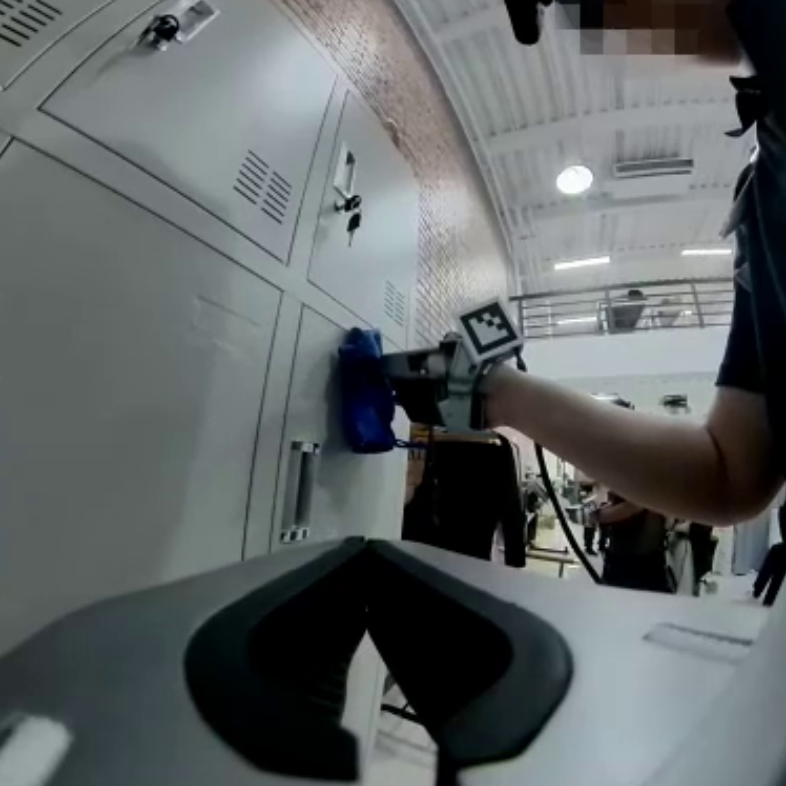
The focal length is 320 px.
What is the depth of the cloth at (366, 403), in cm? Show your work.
Actual size: about 15.2 cm
Endpoints: (363, 328), (368, 452)
Size in the image = sqrt((368 - 363)^2 + (452 - 328)^2) = 124 px
Distance = focal length * actual size / size in the image = 320 * 15.2 / 124 = 39.2 cm
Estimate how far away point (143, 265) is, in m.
0.20
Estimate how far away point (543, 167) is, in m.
3.58
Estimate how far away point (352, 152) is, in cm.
42.7
